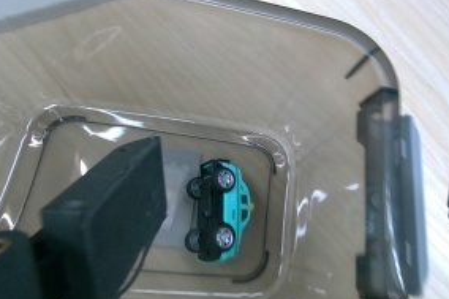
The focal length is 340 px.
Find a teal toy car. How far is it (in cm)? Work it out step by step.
Location: (217, 189)
Edges: (217, 262), (220, 160)
Span in the image = sqrt((220 - 217)**2 + (262 - 160)**2) = 102 px
Real span ~ 6.3 cm
Distance from the camera = focal length * real span / span in the image = 340 * 6.3 / 102 = 21.0 cm
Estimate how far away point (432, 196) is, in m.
0.298
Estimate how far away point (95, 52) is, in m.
0.202
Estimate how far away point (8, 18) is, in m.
0.174
